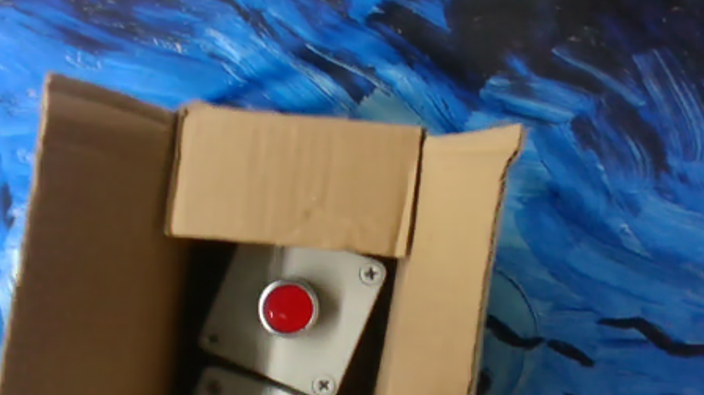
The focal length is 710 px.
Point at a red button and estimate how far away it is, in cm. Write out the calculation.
Position in the image: (287, 309)
Edge pixels: (259, 308), (317, 308)
Size in the image = 317 - 259 = 58 px
True size ~ 2.8 cm
Depth = focal length * true size / size in the image = 710 * 2.8 / 58 = 34.3 cm
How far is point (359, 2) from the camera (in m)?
0.437
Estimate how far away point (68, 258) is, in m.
0.269
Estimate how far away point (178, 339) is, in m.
0.354
